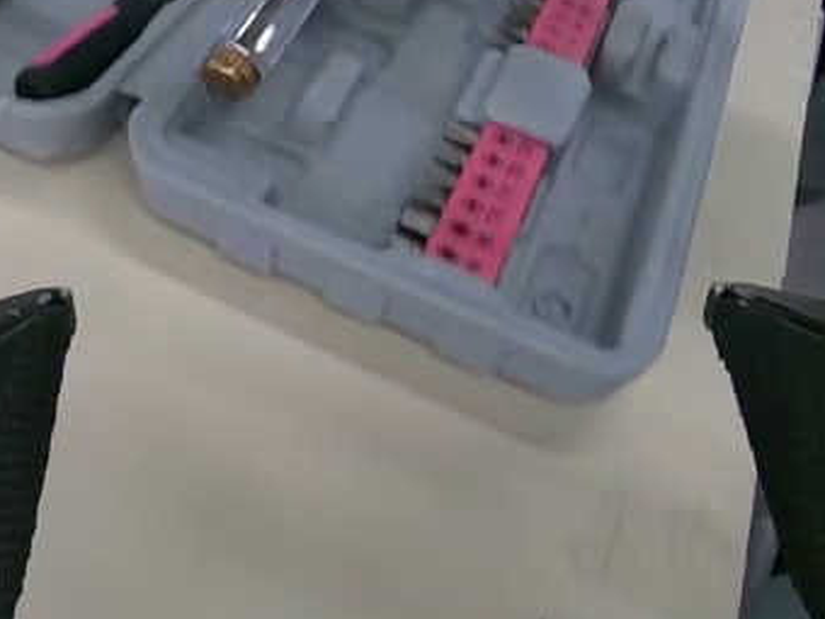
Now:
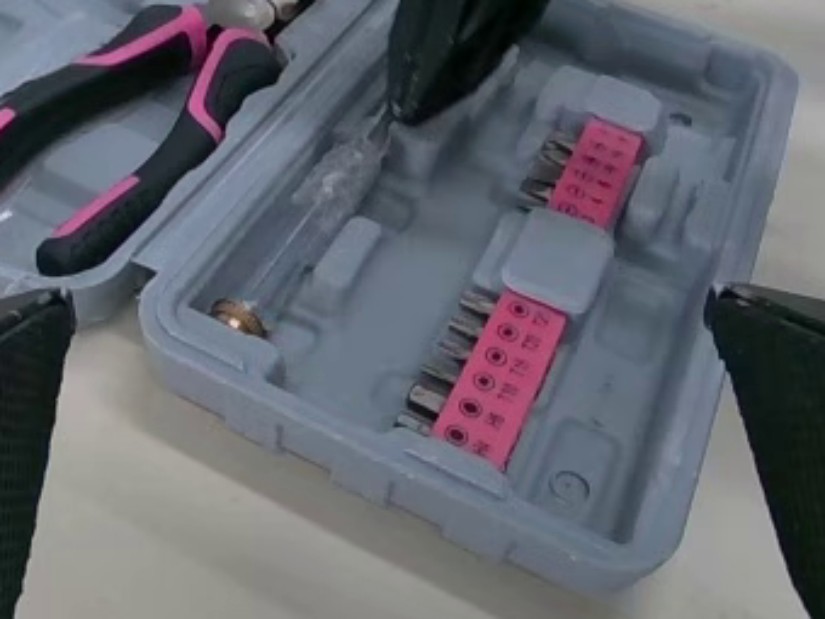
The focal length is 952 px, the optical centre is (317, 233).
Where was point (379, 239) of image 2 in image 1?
[361, 75]
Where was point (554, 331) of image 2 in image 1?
[537, 160]
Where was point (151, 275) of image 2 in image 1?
[137, 103]
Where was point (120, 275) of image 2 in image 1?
[105, 102]
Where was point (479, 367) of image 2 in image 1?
[467, 193]
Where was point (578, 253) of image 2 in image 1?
[558, 89]
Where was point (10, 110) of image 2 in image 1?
out of view
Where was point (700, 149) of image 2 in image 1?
out of view
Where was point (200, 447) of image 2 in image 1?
[192, 273]
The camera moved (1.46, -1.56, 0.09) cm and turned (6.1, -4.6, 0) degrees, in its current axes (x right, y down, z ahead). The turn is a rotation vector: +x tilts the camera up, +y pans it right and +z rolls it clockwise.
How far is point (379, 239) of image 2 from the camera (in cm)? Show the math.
Match in image 1: (361, 75)
Lens distortion: small
Without the rotation = (361, 75) rotated by (-6.1, 4.6, 0) degrees = (437, 177)
Disparity in y = 177 - 239 = -62 px
Pixels from centre = 177 - 233 = -56 px
Depth = (focal length × move down - pixels from centre × move ahead) / disparity = (952 × (-1.56) - (-56) × 0.09) / (-62) = (-1485.12 - (-5.04)) / (-62) = -1480.08 / (-62) = 23.9 cm
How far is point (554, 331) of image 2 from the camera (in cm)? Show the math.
Match in image 1: (537, 160)
Lens distortion: small
Without the rotation = (537, 160) rotated by (-6.1, 4.6, 0) degrees = (619, 261)
Disparity in y = 261 - 331 = -70 px
Pixels from centre = 261 - 233 = 28 px
Depth = (focal length × move down - pixels from centre × move ahead) / disparity = (952 × (-1.56) - 28 × 0.09) / (-70) = (-1485.12 - 2.52) / (-70) = -1487.64 / (-70) = 21.3 cm
